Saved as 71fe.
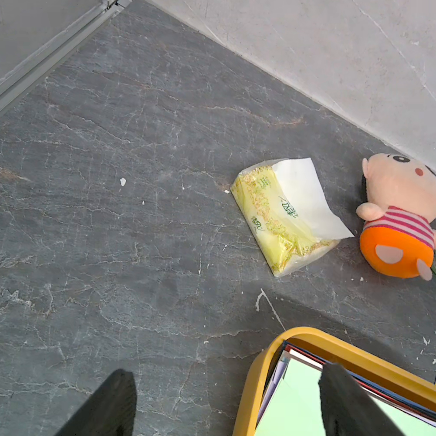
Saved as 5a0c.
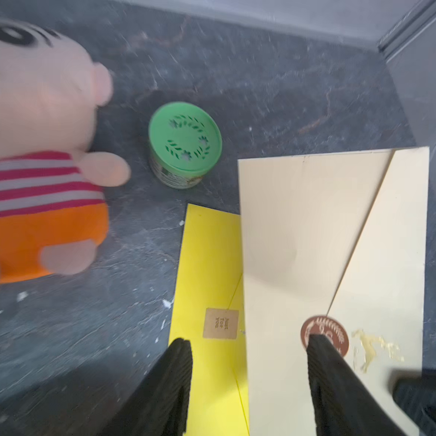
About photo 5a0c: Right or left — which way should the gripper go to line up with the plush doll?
left
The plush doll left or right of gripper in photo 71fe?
right
